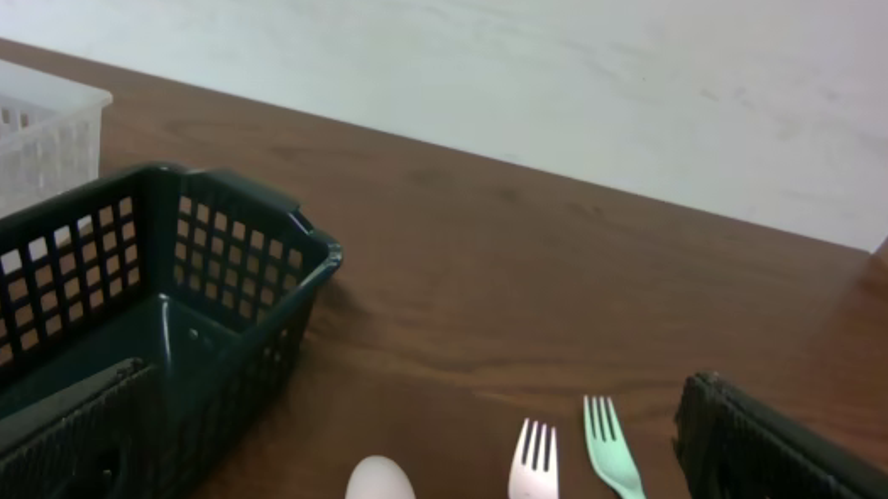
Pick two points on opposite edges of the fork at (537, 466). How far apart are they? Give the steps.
Actual size ≈ 2.4 cm
Edge pixels: (513, 466), (557, 466)
Size in pixels = 557 - 513 = 44 px
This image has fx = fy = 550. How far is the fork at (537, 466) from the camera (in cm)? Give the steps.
Depth = focal length · actual size / size in pixels = 550 · 2.4 / 44 = 30.0 cm
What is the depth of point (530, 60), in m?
0.557
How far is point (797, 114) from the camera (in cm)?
56.7
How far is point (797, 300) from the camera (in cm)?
50.8
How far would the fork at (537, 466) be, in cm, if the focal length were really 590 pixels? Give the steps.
Depth = focal length · actual size / size in pixels = 590 · 2.4 / 44 = 32.2 cm
